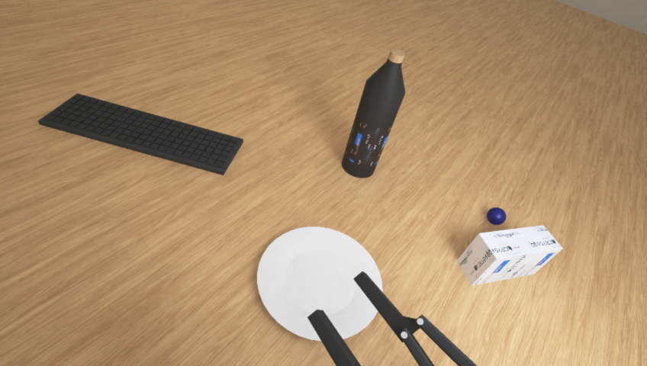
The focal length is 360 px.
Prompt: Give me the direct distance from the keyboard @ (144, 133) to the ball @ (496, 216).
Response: From the keyboard @ (144, 133) to the ball @ (496, 216) it is 33.4 inches.

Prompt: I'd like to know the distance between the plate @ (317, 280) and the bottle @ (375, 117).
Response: The distance of the plate @ (317, 280) from the bottle @ (375, 117) is about 14.3 inches.

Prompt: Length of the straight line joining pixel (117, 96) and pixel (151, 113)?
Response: The vector from pixel (117, 96) to pixel (151, 113) has a length of 5.2 inches.

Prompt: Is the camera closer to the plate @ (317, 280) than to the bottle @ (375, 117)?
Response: yes

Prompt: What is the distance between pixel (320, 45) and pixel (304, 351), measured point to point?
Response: As the crow flies, pixel (320, 45) to pixel (304, 351) is 45.9 inches.

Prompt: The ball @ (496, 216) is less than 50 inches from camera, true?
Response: yes

